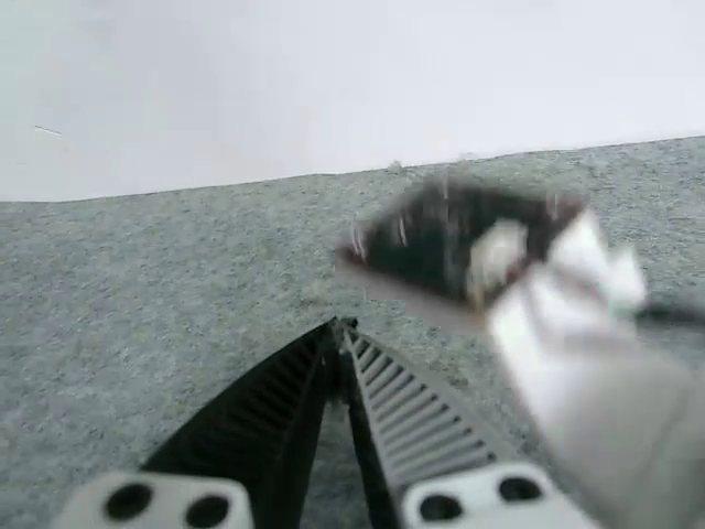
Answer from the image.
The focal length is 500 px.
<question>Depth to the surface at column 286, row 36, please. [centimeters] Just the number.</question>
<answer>39.4</answer>
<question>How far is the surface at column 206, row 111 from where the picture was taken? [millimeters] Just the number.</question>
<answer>439</answer>
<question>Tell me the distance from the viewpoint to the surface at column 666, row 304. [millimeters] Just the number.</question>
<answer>264</answer>
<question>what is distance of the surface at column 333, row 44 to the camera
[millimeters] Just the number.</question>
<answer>394</answer>
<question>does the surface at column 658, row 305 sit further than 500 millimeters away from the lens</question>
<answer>No</answer>
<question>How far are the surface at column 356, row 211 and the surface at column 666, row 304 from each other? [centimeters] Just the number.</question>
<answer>22.1</answer>
